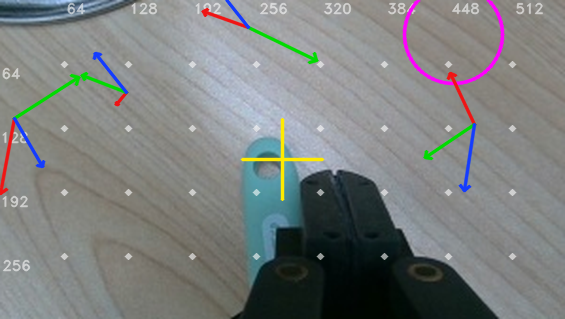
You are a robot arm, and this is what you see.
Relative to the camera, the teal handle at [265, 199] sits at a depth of 9.8 centimetres.
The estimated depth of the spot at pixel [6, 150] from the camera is 12.4 centimetres.
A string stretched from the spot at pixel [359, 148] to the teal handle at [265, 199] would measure 3.8 centimetres.
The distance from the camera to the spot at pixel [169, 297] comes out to 11.2 centimetres.
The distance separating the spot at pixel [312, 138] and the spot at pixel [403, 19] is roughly 5.0 centimetres.
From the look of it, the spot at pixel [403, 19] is 13.2 centimetres from the camera.
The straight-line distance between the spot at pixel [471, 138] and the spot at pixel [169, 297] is 9.9 centimetres.
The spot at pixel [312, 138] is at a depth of 12.3 centimetres.
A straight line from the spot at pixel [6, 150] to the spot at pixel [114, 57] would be 4.2 centimetres long.
